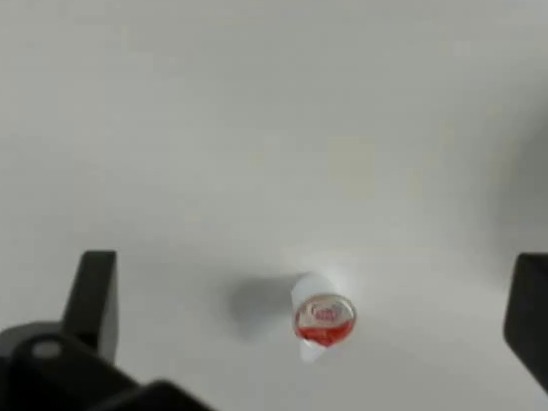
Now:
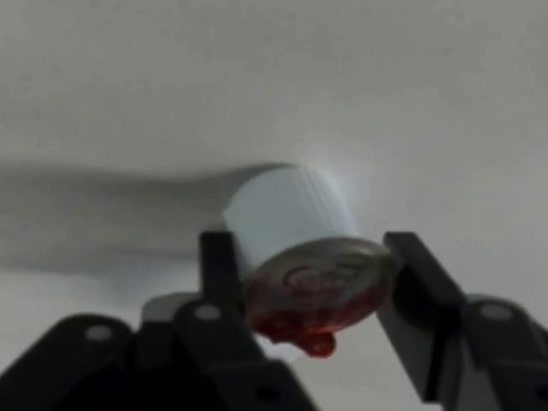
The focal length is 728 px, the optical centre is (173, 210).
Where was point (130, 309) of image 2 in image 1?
[248, 345]
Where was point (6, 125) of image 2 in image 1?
[210, 250]
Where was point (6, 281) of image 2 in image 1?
[196, 324]
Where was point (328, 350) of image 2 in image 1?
[332, 347]
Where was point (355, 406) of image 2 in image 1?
out of view
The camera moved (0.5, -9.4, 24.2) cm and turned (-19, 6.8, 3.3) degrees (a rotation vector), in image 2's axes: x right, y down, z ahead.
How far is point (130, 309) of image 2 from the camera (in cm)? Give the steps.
Match in image 1: (248, 345)
Lens distortion: small
With the camera's turn undone = (248, 345) rotated by (19, -6.8, -3.3) degrees = (161, 99)
Shift in y = 99 - 309 = -210 px
Pixels from centre = 99 - 210 = -111 px
Depth = (focal length × move down - pixels from centre × move ahead) / shift = (728 × (-9.4) - (-111) × 24.2) / (-210) = (-6843.2 - (-2686.2)) / (-210) = -4157 / (-210) = 19.8 cm
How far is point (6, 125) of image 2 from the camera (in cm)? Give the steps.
Match in image 1: (210, 250)
Lens distortion: small
With the camera's turn undone = (210, 250) rotated by (19, -6.8, -3.3) degrees = (118, 3)
Shift in y = 3 - 125 = -122 px
Pixels from centre = 3 - 210 = -207 px
Depth = (focal length × move down - pixels from centre × move ahead) / shift = (728 × (-9.4) - (-207) × 24.2) / (-122) = (-6843.2 - (-5009.4)) / (-122) = -1833.8 / (-122) = 15.0 cm
